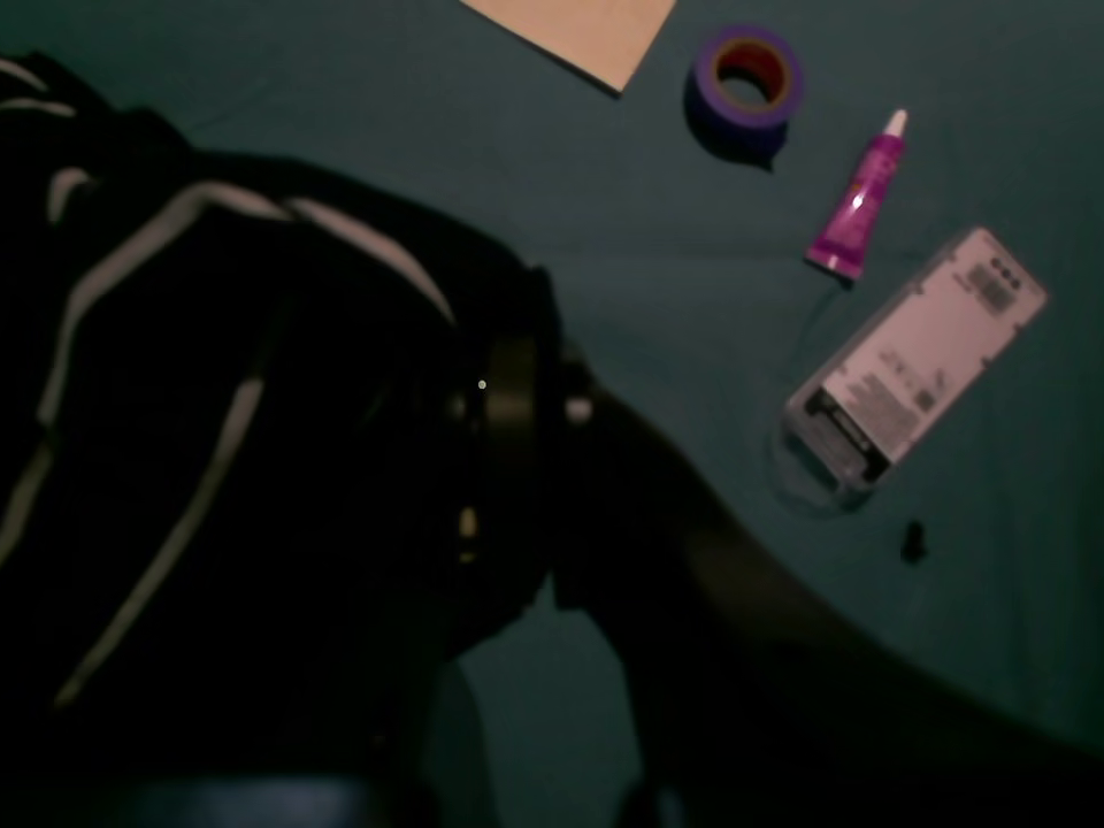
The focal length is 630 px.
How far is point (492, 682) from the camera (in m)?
0.233
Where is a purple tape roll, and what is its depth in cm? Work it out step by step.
Pixel: (744, 53)
Opposite edges: (692, 69), (793, 113)
Apparent size = sqrt((793 - 692)**2 + (113 - 69)**2) = 110 px
True size ~ 5.1 cm
Distance from the camera = focal length * true size / apparent size = 630 * 5.1 / 110 = 29.2 cm
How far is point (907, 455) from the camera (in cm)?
28.0
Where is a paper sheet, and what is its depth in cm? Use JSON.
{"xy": [596, 32], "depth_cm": 29.3}
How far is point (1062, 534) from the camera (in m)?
0.286
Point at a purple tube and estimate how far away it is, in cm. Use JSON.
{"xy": [836, 251], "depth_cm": 28.8}
